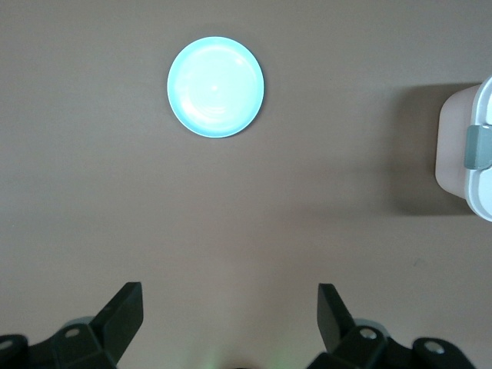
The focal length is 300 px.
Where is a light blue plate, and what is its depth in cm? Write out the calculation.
Location: (216, 84)
Edges: (216, 37), (216, 137)
Span in pixels = 137 - 37 = 100 px
Physical span ≈ 18.6 cm
Depth = focal length * physical span / span in pixels = 300 * 18.6 / 100 = 55.8 cm
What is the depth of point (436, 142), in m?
0.584
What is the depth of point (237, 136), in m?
0.599
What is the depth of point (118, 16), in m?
0.567
